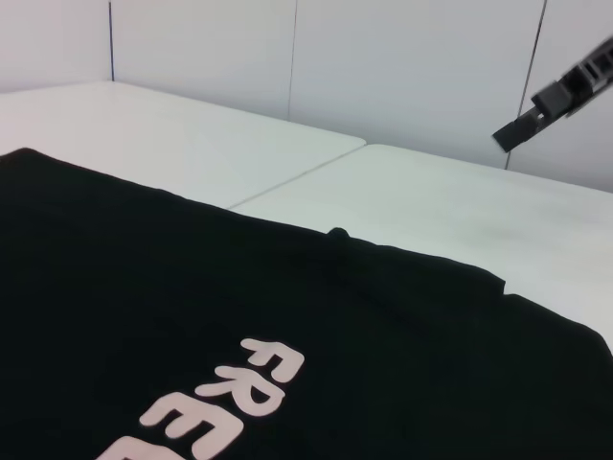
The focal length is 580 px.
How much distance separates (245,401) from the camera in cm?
34.9

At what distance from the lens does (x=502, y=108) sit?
0.872m

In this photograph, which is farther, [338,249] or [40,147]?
[40,147]

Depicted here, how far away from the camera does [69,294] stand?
17.34 inches

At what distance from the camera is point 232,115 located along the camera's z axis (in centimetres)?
101.4

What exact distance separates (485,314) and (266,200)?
29.3 centimetres

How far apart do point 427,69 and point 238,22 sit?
0.344 meters

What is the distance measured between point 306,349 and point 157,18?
2.865ft

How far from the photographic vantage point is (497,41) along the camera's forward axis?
846 mm

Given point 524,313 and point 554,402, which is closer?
point 554,402

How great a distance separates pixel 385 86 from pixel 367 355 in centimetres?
63.2

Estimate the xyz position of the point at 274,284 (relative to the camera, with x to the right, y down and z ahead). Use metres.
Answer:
(-0.021, 0.042, 0.481)

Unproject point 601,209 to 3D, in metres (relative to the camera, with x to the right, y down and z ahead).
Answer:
(0.379, -0.031, 0.742)

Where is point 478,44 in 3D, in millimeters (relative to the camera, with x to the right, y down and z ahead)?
(260, -277, 858)

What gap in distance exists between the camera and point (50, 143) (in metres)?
0.775

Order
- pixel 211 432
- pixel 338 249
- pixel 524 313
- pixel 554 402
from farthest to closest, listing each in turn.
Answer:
1. pixel 338 249
2. pixel 524 313
3. pixel 554 402
4. pixel 211 432

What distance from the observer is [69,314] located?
0.417m

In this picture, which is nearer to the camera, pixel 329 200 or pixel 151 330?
pixel 151 330

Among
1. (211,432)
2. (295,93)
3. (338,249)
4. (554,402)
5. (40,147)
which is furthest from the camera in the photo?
(295,93)

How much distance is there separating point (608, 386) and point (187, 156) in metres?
0.567

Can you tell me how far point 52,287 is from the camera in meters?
0.447

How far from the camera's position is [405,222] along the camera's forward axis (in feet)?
2.106

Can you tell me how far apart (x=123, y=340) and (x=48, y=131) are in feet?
1.735
